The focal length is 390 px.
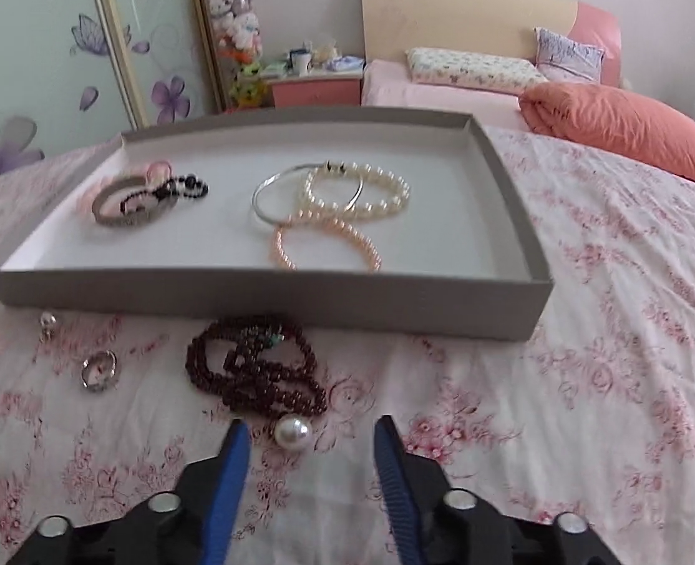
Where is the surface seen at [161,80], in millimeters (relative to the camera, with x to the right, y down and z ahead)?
(-817, -964, 1455)

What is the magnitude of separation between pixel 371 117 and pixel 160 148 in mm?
194

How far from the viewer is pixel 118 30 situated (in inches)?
41.69

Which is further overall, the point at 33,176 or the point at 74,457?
the point at 33,176

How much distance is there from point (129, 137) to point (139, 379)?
11.02 inches

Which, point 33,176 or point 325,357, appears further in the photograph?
point 33,176

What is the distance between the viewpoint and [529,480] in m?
0.11

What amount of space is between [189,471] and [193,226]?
18.1 cm

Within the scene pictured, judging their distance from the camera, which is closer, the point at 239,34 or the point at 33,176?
the point at 33,176

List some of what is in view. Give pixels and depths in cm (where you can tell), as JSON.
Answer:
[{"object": "floral cloth", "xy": [626, 394], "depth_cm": 13.4}, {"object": "small pearl earring", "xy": [47, 319], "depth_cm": 16.5}, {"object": "big white pearl", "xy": [293, 432], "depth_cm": 12.2}, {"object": "dark red bead string", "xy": [257, 369]}, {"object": "thin bangle", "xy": [279, 185]}, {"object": "grey tray", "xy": [251, 301], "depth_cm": 15.6}]

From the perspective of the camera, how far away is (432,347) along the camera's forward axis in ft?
0.52

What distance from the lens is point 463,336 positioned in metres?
0.16

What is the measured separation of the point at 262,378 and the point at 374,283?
2.17 inches

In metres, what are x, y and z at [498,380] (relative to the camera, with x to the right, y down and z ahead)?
(0.062, 0.038, 0.145)

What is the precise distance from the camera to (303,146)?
0.30 m

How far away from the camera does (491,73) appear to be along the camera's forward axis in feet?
4.75

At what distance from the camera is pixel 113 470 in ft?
0.38

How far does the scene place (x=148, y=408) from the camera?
0.14m
